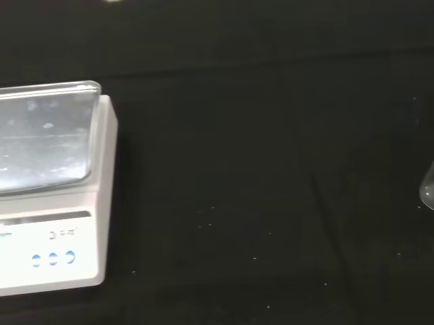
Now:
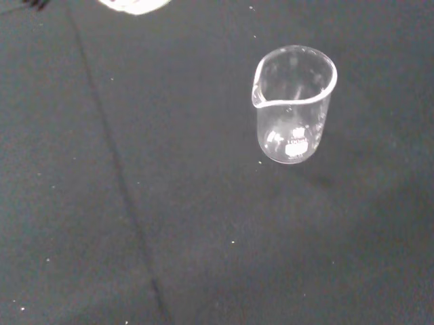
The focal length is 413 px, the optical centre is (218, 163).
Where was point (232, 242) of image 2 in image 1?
[399, 254]
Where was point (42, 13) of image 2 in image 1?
[259, 71]
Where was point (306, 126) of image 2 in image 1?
out of view
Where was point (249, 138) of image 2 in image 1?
[412, 189]
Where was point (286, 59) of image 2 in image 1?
out of view
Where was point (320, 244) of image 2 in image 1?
out of view
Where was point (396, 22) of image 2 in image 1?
out of view
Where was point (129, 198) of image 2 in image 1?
[325, 208]
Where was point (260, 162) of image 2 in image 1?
[420, 207]
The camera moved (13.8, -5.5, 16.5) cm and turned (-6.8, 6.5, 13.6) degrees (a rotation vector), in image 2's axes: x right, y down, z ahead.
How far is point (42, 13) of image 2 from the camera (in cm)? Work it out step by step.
In image 1: (259, 71)
Lens distortion: small
Without the rotation = (259, 71) rotated by (6.8, -6.5, -13.6) degrees = (184, 17)
Disparity in x = 184 - 42 = 142 px
Pixels from centre = 184 - 218 = -34 px
Depth = (focal length * move right - pixels from centre * move ahead) / disparity = (413 * 13.8 - (-34) * 16.5) / 142 = (5699.4 - (-561)) / 142 = 6260.4 / 142 = 44.1 cm
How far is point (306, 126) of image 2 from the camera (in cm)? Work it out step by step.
In image 1: out of view, so can't triangulate
Estimated depth ~ 28.8 cm
